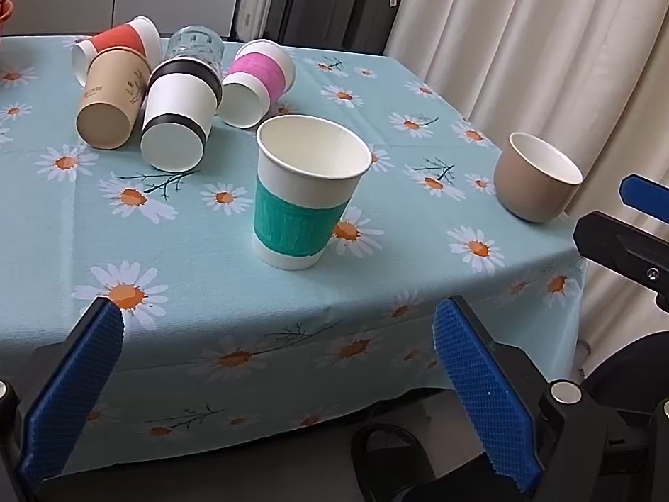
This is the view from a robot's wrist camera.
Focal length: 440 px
Approaching the beige cup located at x=536, y=176 to sweep it over to the teal-banded cup located at x=285, y=225: come at it from the right or left, in camera terms?
(A) left
(B) right
B
If you walked around to the far side and faced the camera, would the beige cup located at x=536, y=176 be on your right or left relative to the teal-banded cup located at x=285, y=225?
(A) right
(B) left
B
